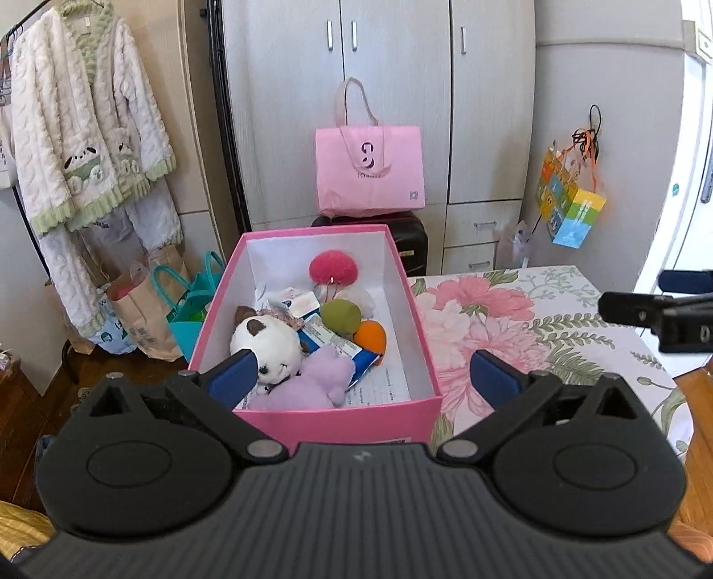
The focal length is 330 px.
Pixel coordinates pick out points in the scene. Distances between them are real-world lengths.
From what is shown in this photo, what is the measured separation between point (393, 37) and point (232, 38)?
484 mm

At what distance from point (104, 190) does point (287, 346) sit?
0.759 metres

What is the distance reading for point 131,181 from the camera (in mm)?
791

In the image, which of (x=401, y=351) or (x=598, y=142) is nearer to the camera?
(x=401, y=351)

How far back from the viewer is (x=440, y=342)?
16.50 inches

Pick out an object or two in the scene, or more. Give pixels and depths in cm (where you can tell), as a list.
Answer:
- black suitcase (412,243): 97.0 cm
- green ball (341,315): 37.8 cm
- colourful bag (571,209): 77.4 cm
- white cardigan (85,147)
- white plush dog (268,343): 30.6 cm
- pink tote (370,172): 93.8 cm

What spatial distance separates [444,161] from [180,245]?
3.471ft

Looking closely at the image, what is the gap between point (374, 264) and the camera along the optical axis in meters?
0.483

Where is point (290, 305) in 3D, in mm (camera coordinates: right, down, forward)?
(-87, 39, 413)

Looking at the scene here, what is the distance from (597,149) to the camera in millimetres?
731

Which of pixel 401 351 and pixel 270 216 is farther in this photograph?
pixel 270 216

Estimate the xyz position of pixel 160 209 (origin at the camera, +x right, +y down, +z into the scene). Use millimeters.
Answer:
(-715, -233, 1022)

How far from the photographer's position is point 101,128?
0.643 meters

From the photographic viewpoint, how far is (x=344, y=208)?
94.8 cm

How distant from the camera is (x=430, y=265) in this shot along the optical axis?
4.321 feet

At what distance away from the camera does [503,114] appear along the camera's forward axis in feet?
3.300

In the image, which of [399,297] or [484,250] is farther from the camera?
[484,250]

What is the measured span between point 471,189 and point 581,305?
783 mm
